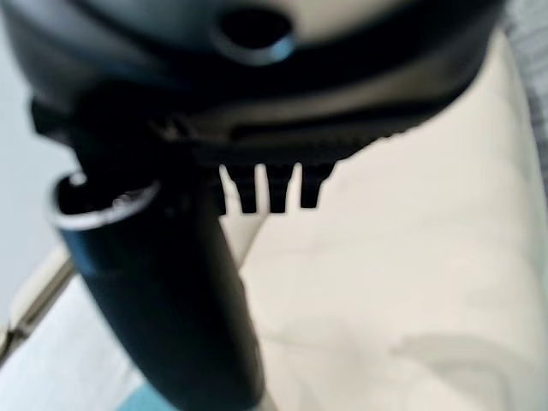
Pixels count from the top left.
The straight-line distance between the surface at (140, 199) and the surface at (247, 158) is 3 cm.
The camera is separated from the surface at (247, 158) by 6 cm.
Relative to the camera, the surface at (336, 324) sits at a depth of 35 cm.
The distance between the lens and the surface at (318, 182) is 13 cm.
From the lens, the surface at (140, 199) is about 5 cm away.
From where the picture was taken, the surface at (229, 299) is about 6 cm away.
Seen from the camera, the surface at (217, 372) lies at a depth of 6 cm.
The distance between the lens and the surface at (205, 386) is 6 cm.
